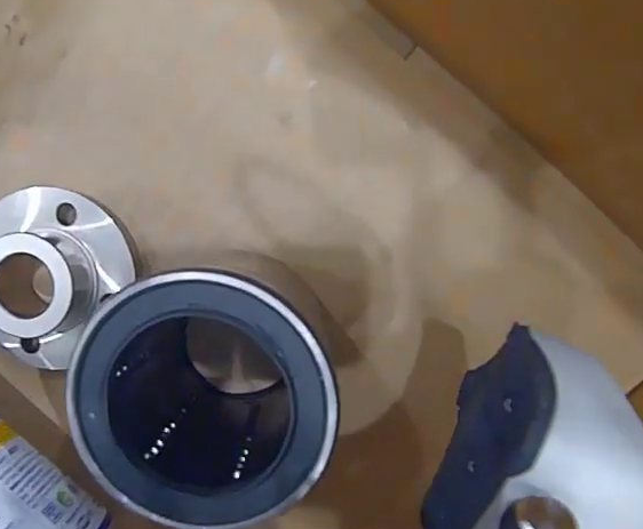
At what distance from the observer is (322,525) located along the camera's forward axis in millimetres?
168

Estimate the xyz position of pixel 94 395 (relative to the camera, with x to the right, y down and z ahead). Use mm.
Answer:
(-42, 24, 94)

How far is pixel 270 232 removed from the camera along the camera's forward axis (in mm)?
163

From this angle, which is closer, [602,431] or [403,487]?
[602,431]

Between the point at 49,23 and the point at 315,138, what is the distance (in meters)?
0.09

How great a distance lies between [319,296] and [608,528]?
10.1 centimetres

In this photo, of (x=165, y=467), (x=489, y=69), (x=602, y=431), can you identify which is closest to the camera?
(x=602, y=431)

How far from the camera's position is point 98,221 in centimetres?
15.5

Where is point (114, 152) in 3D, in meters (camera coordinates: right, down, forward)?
(-0.062, -0.034, 0.159)

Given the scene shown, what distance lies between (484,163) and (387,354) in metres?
0.06

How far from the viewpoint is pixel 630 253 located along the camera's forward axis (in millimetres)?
165

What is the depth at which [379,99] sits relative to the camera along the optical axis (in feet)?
0.53

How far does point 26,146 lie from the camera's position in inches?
6.22

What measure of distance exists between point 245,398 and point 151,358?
4.8 cm

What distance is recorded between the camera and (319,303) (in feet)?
0.54

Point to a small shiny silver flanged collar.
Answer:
(48, 280)

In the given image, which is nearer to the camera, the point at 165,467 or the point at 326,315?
the point at 165,467

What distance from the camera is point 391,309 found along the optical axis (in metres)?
0.17
